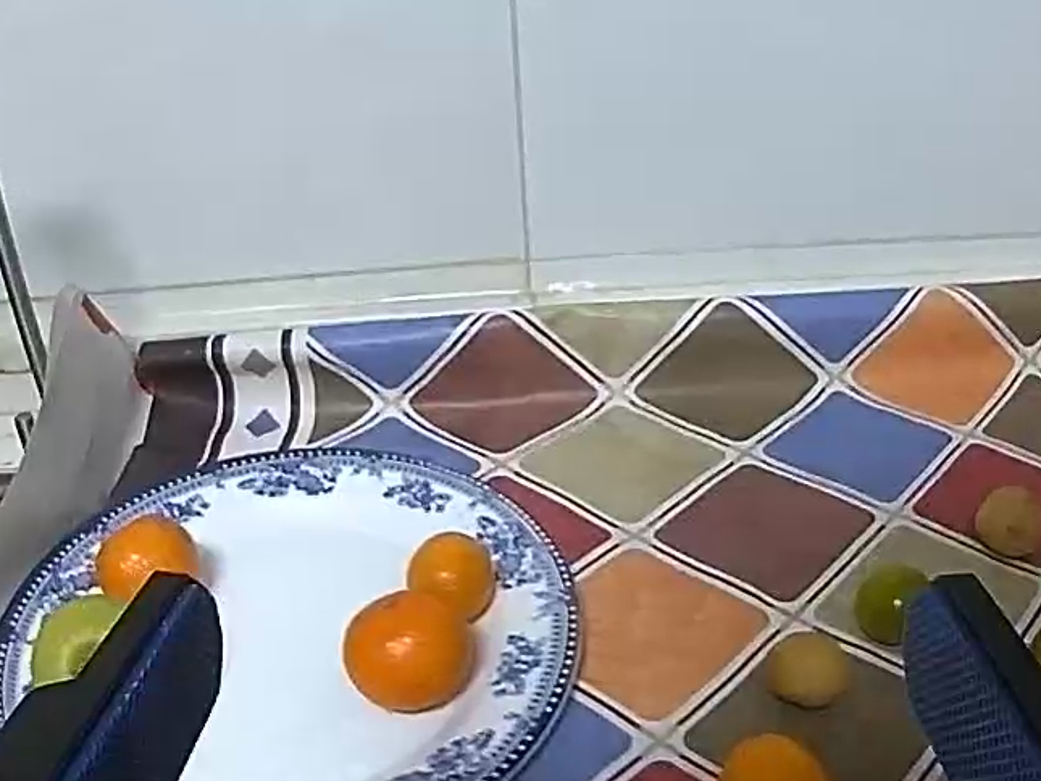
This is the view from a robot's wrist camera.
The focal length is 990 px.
**Using only one horizontal arrow key, which one, left or right, walks a crosshair from the orange at (407, 652) onto the green fruit at (882, 588)?
[A] left
[B] right**
[B]

**Sliding the green fruit at (882, 588) toward the orange at (407, 652)? Push it left or right, as the camera sees it?
[A] left
[B] right**
[A]

